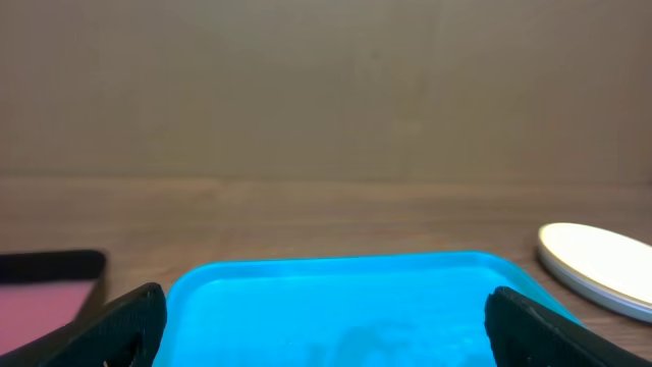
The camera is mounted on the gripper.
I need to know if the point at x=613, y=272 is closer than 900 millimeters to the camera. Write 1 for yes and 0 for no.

1

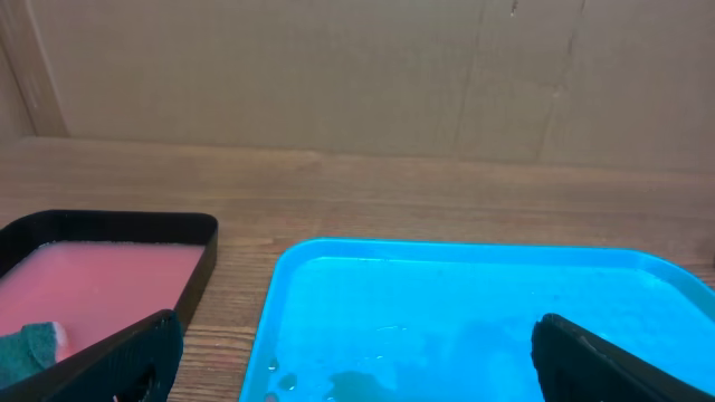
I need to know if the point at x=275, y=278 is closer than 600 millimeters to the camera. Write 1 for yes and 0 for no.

1

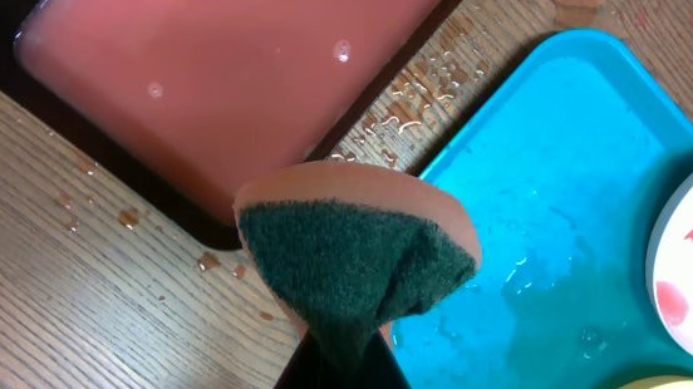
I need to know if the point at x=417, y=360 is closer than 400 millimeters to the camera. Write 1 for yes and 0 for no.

1

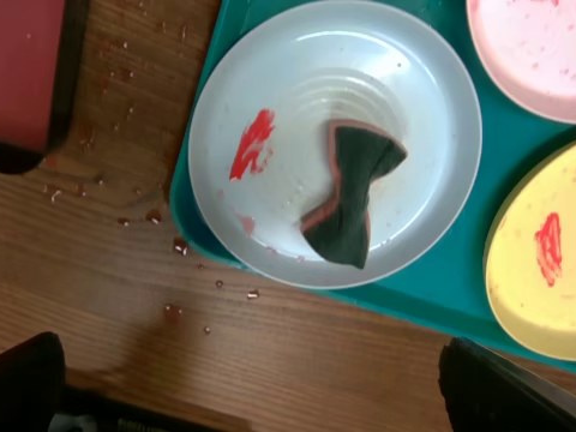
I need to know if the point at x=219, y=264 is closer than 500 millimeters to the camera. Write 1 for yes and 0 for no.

1

